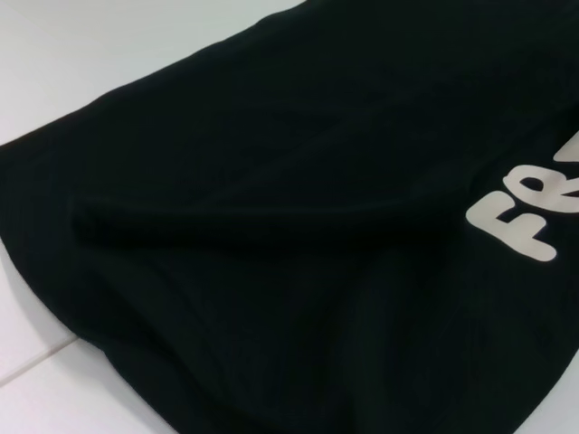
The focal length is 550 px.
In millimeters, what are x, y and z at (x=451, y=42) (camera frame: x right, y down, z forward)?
(125, -132, 414)

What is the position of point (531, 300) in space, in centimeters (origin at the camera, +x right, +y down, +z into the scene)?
(11.5, 3.8, 25.9)

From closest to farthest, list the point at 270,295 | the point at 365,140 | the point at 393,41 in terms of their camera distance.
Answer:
1. the point at 270,295
2. the point at 365,140
3. the point at 393,41

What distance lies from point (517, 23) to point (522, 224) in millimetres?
207

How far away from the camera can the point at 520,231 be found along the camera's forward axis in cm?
28.5

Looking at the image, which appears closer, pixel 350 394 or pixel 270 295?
pixel 350 394

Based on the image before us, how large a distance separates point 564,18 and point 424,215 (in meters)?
0.237

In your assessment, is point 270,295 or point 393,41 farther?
point 393,41

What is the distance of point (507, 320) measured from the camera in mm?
251

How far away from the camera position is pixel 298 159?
0.343 meters

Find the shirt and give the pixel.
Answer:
(272, 227)

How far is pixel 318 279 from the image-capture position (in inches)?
11.02

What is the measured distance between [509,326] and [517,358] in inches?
0.62

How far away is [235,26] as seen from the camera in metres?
0.494

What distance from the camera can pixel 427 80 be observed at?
1.254 ft

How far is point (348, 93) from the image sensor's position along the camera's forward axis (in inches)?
15.26

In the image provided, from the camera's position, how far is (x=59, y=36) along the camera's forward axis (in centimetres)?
54.0

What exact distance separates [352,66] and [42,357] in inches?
11.21
